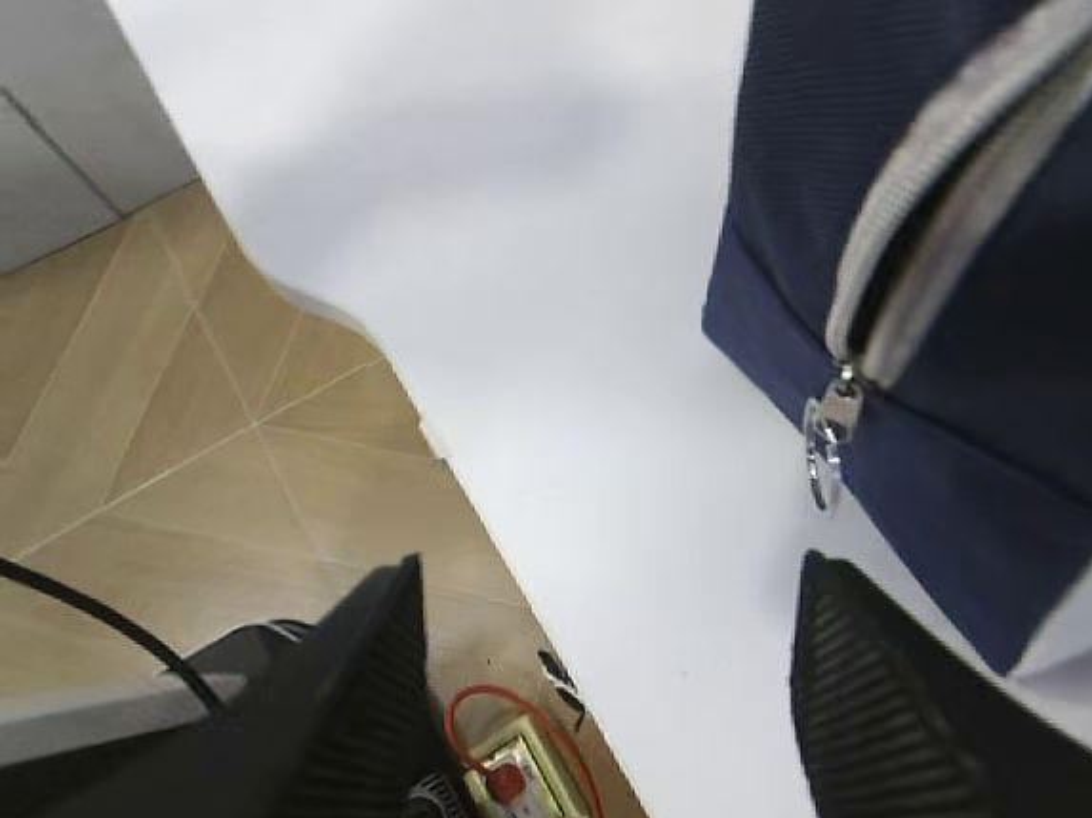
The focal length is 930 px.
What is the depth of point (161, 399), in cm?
121.0
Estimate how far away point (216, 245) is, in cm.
130.6
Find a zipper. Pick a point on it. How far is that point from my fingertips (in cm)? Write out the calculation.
Where the fingertips would meet: pixel (605, 618), depth ≈ 12.1 cm
Zipper: pixel (1039, 86), depth ≈ 12.8 cm
Forward = object depth − fingertip depth = 12.8 − 12.1 = 0.7 cm
Right of the fingertips ≈ 5.9 cm
Down from the fingertips ≈ -7.1 cm
Distance = √(forward² + right² + down²) = √(0.7² + 5.9² + (-7.1)²) = 9.3 cm
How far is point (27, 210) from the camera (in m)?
1.236
